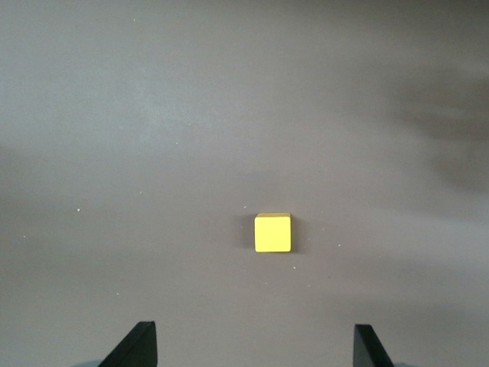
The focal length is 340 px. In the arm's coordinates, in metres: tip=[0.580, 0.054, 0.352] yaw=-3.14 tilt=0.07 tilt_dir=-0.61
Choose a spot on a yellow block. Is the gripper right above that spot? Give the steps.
Yellow block: at (273, 238)
Where the gripper would land: (282, 235)
Error right in the image ≈ -0.013 m
Error up in the image ≈ -0.004 m
Image right, in the arm's axes = (cos(yaw), sin(yaw)) = (cos(-3.14), sin(-3.14)) = (-1.000, -0.002)
Image up, in the arm's axes = (-sin(yaw), cos(yaw)) = (0.002, -1.000)
Move = error right * image right + error up * image up = -0.013 * (-1.000, -0.002) + (-0.004) * (0.002, -1.000) = (0.013, 0.004) m
New position = tip + move = (0.580, 0.054) + (0.013, 0.004) = (0.593, 0.058) m
Distance to move = sqrt(0.013^2 + 0.004^2) = 0.014 m
Lined up (within 0.02 m)? 0.014 < 0.02, so yes
